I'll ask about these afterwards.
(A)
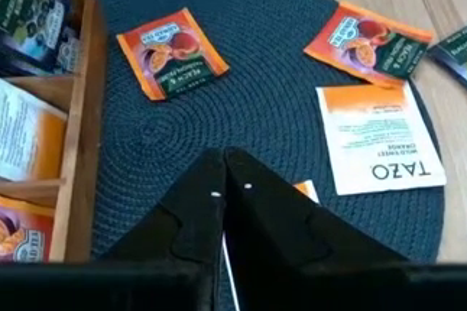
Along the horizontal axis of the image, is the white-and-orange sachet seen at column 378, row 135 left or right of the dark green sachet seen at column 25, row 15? Right.
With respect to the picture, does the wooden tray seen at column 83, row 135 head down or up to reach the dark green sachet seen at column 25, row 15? Up.
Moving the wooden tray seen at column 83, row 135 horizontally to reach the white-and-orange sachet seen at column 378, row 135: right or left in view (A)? Right.
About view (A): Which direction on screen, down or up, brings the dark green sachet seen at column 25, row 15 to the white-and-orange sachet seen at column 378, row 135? Down.
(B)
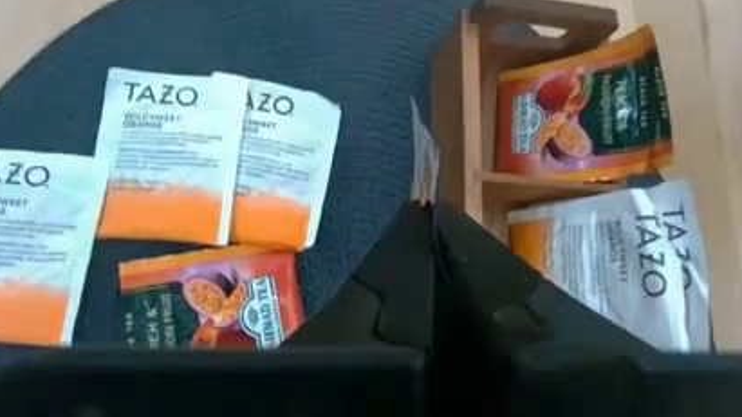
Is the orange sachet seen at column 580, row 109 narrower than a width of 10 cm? Yes.
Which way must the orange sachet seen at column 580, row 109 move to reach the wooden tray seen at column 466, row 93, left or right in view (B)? Left.
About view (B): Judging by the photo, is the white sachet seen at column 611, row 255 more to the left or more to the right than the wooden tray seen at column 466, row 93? Right.
